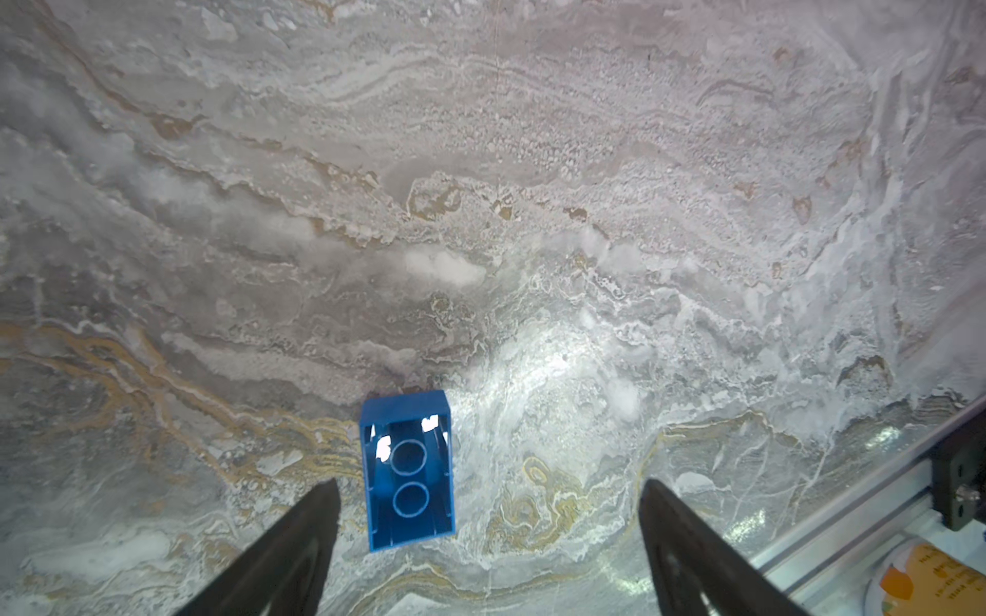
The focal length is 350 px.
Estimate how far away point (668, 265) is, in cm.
17.2
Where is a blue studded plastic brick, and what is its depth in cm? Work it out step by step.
Pixel: (405, 424)
Edge pixels: (363, 474), (451, 467)
Size in pixels = √((451 − 363)² + (474 − 467)²) = 88 px
Real size ≈ 3.2 cm
Distance = focal length × real size ÷ size in pixels = 350 × 3.2 ÷ 88 = 12.7 cm
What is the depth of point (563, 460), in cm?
17.1
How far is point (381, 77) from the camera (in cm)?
12.7
